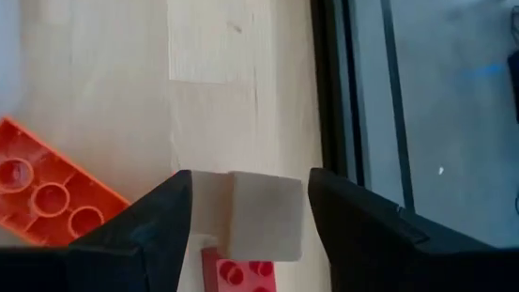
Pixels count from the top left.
In comparison with the orange brick at [30, 187], is the pale block at [266, 215] positioned left or right in the photo?
Answer:
Right.
In the picture, would the red studded brick at [237, 276] be moved right or left to get to the orange brick at [30, 187]?
Answer:
Left.
Toward the pale block at [266, 215], does the red studded brick at [237, 276] need to move up or down in the image?
Answer:
Up.
